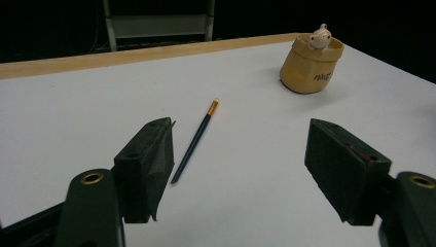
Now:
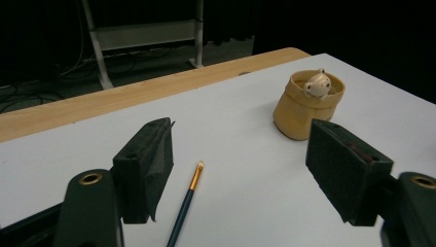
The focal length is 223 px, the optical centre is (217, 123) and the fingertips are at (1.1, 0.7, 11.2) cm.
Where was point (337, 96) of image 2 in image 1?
[337, 51]
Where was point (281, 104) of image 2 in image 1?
[287, 61]
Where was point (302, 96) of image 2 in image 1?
[306, 49]
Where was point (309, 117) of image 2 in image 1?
[311, 70]
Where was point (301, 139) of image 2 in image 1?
[305, 92]
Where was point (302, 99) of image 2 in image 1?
[306, 52]
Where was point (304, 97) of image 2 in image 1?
[308, 50]
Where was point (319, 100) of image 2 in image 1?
[320, 52]
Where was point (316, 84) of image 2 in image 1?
[318, 36]
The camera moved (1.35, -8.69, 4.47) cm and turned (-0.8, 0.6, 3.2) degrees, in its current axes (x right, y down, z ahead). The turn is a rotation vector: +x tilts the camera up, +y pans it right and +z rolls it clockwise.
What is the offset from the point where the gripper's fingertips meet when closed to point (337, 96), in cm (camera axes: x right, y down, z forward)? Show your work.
In image 1: (337, 51)
Lens distortion: small
With the camera's turn undone = (337, 51) rotated by (0.8, -0.6, -3.2) degrees = (330, 41)
Parallax in y = 41 - 96 = -55 px
Pixels from centre = 41 - 123 = -82 px
Depth = (focal length * move down - pixels from centre * move ahead) / parallax = (223 * (-8.69) - (-82) * 4.47) / (-55) = (-1937.87 - (-366.54)) / (-55) = -1571.33 / (-55) = 28.6 cm
Right of the camera ≈ 15.6 cm
Down from the camera ≈ -3.5 cm
From the fingertips = (right, down, depth) - fingertips = (15.6, -3.5, 28.6) - (1.1, 0.7, 11.2) = (14.5, -4.2, 17.4) cm
Between the fingers? no
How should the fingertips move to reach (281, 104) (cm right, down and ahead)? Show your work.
In image 1: (287, 61)
Lens distortion: small
With the camera's turn undone = (287, 61) rotated by (0.8, -0.6, -3.2) degrees = (281, 54)
Parallax in y = 54 - 104 = -50 px
Pixels from centre = 54 - 123 = -69 px
Depth = (focal length * move down - pixels from centre * move ahead) / parallax = (223 * (-8.69) - (-69) * 4.47) / (-50) = (-1937.87 - (-308.43)) / (-50) = -1629.44 / (-50) = 32.6 cm
Right of the camera = (x - centre x) * depth / focal length = (281 - 217) * 32.6 / 223 = 9.4 cm
Down from the camera = (y - centre y) * depth / focal length = (104 - 123) * 32.6 / 223 = -2.8 cm
From the fingertips = (right, down, depth) - fingertips = (9.4, -2.8, 32.6) - (1.1, 0.7, 11.2) = (8.3, -3.5, 21.4) cm
Between the fingers? no
